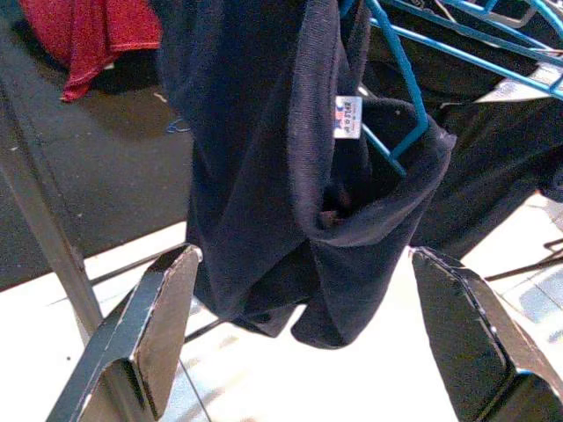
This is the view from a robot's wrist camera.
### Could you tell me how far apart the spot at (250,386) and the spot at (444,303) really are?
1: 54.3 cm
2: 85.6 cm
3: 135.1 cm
2

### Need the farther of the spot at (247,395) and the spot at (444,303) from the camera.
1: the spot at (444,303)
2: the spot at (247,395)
2

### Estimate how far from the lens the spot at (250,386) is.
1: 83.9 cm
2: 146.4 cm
1

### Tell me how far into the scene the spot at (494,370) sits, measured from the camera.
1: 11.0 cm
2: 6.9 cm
2

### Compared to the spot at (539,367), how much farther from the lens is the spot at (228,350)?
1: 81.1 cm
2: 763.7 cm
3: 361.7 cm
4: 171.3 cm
1

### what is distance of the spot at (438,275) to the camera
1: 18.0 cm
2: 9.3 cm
2

